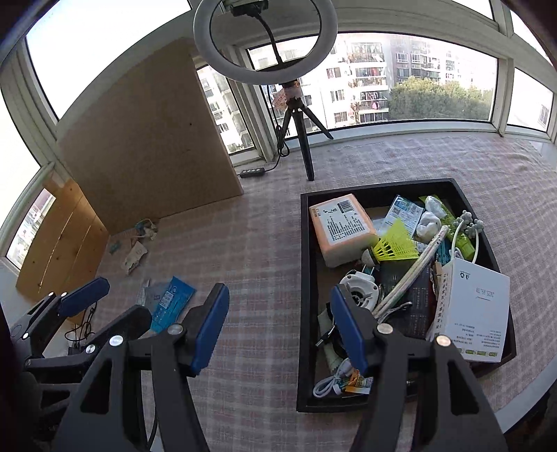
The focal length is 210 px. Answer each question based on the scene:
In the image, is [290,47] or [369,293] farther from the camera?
[290,47]

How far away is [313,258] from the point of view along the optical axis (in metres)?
0.328

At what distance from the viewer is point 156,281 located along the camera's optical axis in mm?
418

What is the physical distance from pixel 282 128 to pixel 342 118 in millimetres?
193

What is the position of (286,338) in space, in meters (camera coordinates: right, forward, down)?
(0.010, 0.288, 0.156)

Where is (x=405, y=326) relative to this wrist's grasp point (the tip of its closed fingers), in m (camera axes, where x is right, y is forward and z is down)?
(0.145, 0.070, 0.073)

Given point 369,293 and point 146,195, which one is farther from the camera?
point 146,195

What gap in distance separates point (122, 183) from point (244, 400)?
1.962 feet

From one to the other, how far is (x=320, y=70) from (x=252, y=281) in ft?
1.714

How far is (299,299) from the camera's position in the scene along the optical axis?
0.319 meters

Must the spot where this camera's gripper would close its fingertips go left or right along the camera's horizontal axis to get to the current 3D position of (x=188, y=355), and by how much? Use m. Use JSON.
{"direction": "left", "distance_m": 0.033}

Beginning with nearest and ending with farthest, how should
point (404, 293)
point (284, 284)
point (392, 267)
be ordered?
point (404, 293) → point (392, 267) → point (284, 284)

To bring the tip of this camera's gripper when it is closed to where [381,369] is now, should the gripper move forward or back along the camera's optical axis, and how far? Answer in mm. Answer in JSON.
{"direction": "back", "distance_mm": 76}

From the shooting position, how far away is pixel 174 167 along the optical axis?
1.488 ft

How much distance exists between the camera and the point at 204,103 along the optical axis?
1.184 ft

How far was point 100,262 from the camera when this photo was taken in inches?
21.05

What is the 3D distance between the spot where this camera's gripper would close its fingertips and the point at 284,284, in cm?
21.8

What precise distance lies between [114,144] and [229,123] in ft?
1.066

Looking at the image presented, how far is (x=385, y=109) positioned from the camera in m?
0.495

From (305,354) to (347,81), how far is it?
0.605 m

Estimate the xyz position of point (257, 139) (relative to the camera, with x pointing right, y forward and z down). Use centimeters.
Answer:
(-5.5, 51.3, -23.7)

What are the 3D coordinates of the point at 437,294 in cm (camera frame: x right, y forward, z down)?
(20.6, 21.6, 8.2)

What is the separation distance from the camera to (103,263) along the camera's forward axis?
20.59 inches

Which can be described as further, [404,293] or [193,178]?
[193,178]

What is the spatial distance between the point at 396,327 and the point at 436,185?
28.7cm

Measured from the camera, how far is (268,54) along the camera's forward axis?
1.145 ft

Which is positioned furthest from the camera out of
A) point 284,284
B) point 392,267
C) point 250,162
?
point 250,162
